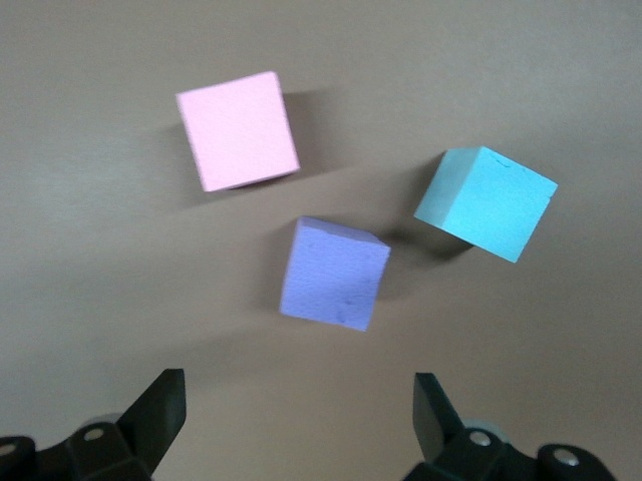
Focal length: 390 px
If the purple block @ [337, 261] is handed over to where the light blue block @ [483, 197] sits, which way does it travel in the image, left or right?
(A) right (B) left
(A)
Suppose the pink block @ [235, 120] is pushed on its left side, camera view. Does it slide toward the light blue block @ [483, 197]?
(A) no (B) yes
(B)
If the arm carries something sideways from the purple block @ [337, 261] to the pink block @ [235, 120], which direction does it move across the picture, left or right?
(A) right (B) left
(B)
